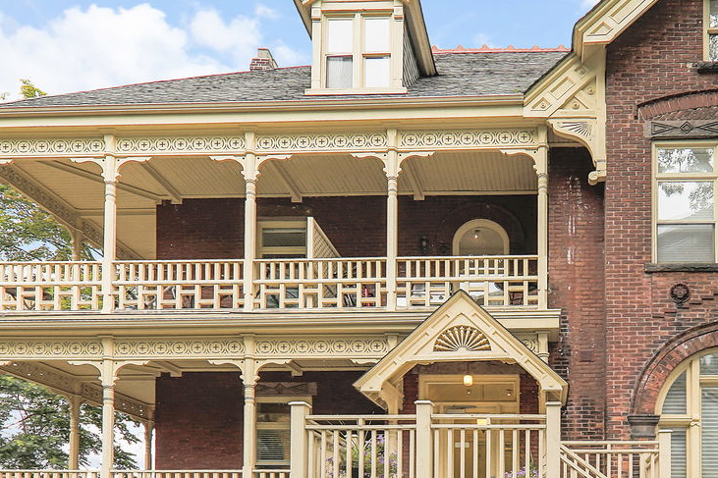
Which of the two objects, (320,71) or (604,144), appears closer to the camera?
(604,144)

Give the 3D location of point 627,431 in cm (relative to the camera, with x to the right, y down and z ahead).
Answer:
(406, 292, 1388)

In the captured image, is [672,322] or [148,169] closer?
[672,322]

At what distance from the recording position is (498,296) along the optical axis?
1598 centimetres

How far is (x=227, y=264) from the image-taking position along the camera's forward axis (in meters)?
18.1

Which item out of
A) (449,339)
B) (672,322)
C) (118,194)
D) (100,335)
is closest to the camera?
(449,339)

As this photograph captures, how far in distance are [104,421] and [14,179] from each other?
5505 mm

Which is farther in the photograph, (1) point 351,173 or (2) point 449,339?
(1) point 351,173

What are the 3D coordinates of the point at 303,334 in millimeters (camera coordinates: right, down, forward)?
(-891, 1613, 16198)

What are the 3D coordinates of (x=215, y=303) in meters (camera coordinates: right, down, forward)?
(-2.38, 1.13, 16.69)

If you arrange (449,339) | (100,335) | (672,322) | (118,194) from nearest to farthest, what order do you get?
(449,339) < (672,322) < (100,335) < (118,194)

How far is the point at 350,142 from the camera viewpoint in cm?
1643

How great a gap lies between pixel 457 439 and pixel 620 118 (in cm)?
575

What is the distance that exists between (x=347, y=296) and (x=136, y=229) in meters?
6.10

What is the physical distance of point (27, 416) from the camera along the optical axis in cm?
2918

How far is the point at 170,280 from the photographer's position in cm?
1737

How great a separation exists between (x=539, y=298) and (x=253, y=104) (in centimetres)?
577

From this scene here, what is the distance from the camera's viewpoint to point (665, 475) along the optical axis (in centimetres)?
1037

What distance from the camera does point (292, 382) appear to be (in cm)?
1843

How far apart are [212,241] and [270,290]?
6.07 ft

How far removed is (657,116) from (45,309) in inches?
430

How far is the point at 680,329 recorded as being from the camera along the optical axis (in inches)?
554

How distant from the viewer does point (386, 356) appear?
11650 millimetres
